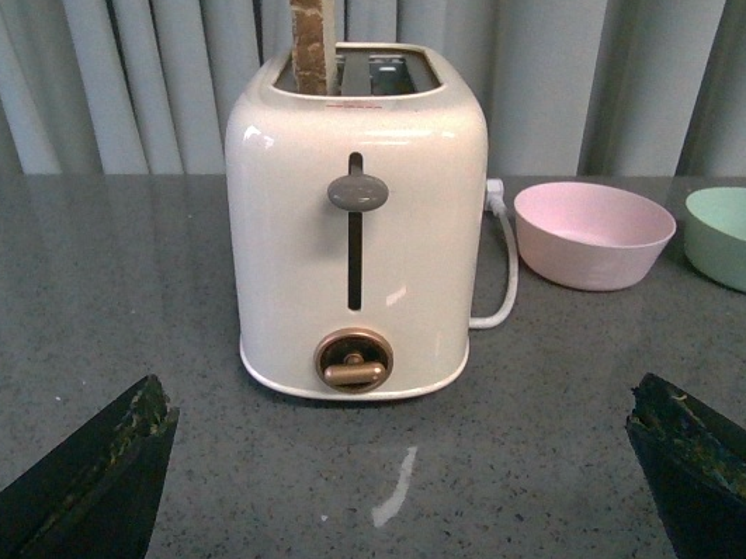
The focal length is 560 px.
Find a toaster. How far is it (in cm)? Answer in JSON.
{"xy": [358, 183], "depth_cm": 21.6}
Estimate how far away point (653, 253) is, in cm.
38.6
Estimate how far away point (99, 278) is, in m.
0.43
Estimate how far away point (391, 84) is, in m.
0.37
